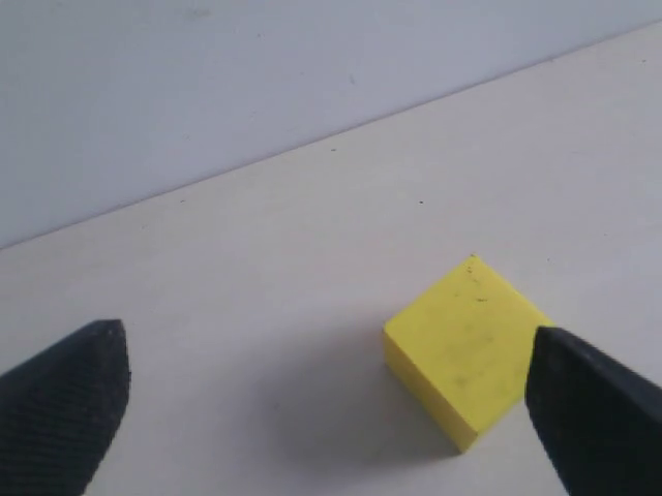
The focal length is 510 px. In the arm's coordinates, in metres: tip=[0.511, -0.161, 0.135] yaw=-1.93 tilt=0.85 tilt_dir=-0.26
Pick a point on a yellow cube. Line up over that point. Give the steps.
Yellow cube: pixel (458, 346)
Spot straight below the gripper: (366, 434)
Error right in the picture ≈ 0.044 m
Error up in the picture ≈ 0.029 m
Picture right, in the arm's axes = (cos(yaw), sin(yaw)) = (cos(-1.93), sin(-1.93)) = (-0.352, -0.936)
Picture up, in the arm's axes = (-sin(yaw), cos(yaw)) = (0.936, -0.352)
Move = error right × picture right + error up × picture up = 0.044 × (-0.352, -0.936) + 0.029 × (0.936, -0.352) = (0.012, -0.051) m
Goal = tip + move = (0.511, -0.161) + (0.012, -0.051) = (0.523, -0.212) m
Length of the move = √(0.012² + (-0.051)²) = 0.052 m
Lined up before moving (within 0.02 m)? 0.052 ≥ 0.02, so no
